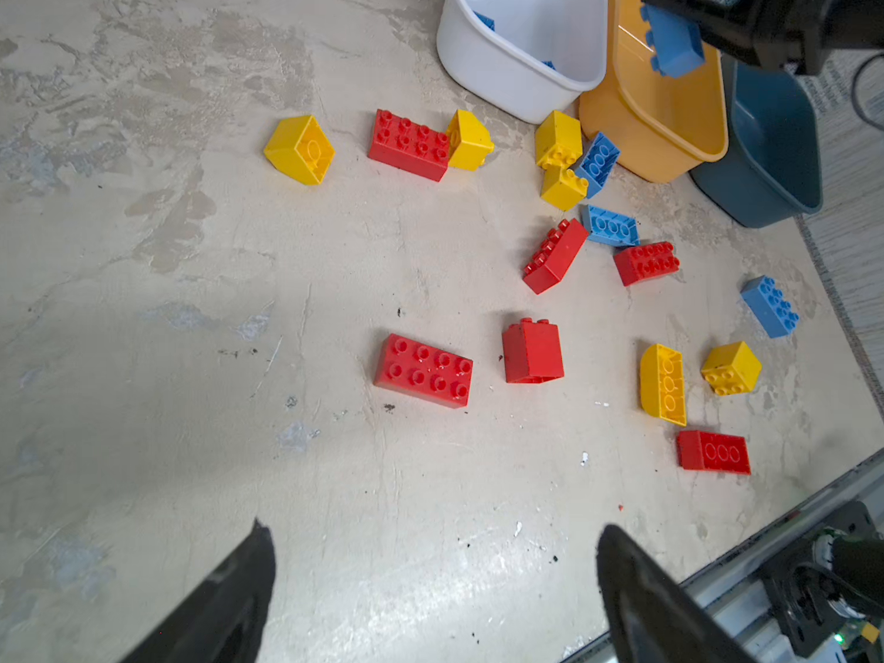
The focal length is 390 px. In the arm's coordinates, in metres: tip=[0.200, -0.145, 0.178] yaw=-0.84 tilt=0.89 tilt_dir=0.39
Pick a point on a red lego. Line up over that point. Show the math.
Red lego: at (408, 144)
Spot straight below the gripper: (327, 502)
Offset right in the picture: about 0.037 m
Offset up in the picture: about 0.244 m
Picture right, in the arm's axes = (cos(yaw), sin(yaw)) = (cos(-0.84), sin(-0.84)) = (0.667, -0.745)
Picture up, in the arm's axes = (-sin(yaw), cos(yaw)) = (0.745, 0.667)
Move = offset right * picture right + offset up * picture up = 0.037 * (0.667, -0.745) + 0.244 * (0.745, 0.667) = (0.206, 0.135) m
Goal = tip + move = (0.200, -0.145) + (0.206, 0.135) = (0.406, -0.010) m
Length of the move = sqrt(0.206^2 + 0.135^2) = 0.246 m
Lined up before the move (within 0.02 m)? 0.246 >= 0.02, so no
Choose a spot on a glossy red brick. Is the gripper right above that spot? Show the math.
Glossy red brick: at (534, 359)
Spot straight below the gripper: (327, 502)
Offset right in the picture: about 0.136 m
Offset up in the picture: about 0.089 m
Picture right, in the arm's axes = (cos(yaw), sin(yaw)) = (cos(-0.84), sin(-0.84)) = (0.667, -0.745)
Picture up, in the arm's axes = (-sin(yaw), cos(yaw)) = (0.745, 0.667)
Move = offset right * picture right + offset up * picture up = 0.136 * (0.667, -0.745) + 0.089 * (0.745, 0.667) = (0.157, -0.042) m
Goal = tip + move = (0.200, -0.145) + (0.157, -0.042) = (0.357, -0.187) m
Length of the move = sqrt(0.157^2 + (-0.042)^2) = 0.163 m
Lined up (within 0.02 m)? 0.163 >= 0.02, so no
